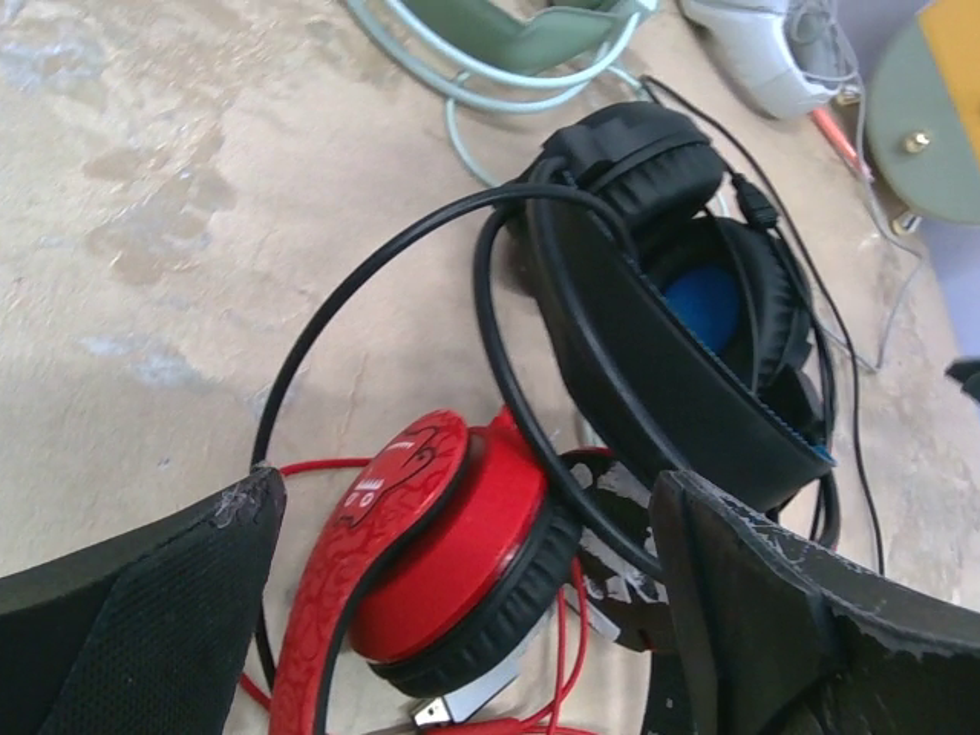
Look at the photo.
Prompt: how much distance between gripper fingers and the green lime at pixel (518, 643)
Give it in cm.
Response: Not in the image

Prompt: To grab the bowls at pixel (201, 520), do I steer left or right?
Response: Not in frame

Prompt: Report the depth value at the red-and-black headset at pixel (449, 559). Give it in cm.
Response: 17.8cm

